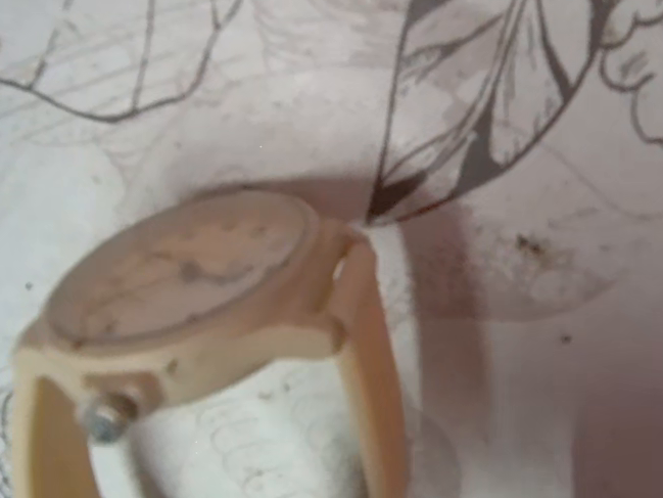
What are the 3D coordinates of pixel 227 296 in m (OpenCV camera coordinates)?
(-0.010, 0.004, 0.073)

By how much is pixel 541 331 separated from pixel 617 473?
0.076ft

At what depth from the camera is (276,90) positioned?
89 millimetres

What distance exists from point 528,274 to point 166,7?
0.056 meters

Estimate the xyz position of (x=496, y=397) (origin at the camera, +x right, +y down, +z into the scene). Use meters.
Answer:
(0.024, 0.019, 0.096)

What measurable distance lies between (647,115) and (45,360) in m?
0.070

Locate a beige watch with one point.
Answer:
[208,396]

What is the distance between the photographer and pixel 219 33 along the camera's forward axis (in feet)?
0.292

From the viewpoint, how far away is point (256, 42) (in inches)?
3.46

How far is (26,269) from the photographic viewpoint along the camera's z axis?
0.375 feet

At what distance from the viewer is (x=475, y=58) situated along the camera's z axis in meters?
0.079

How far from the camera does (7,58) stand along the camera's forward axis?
10.1 cm

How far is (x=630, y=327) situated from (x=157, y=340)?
57 mm

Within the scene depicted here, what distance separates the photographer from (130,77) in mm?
96

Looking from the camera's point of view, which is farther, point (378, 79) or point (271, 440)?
point (271, 440)

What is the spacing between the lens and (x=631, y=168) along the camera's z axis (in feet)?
0.257
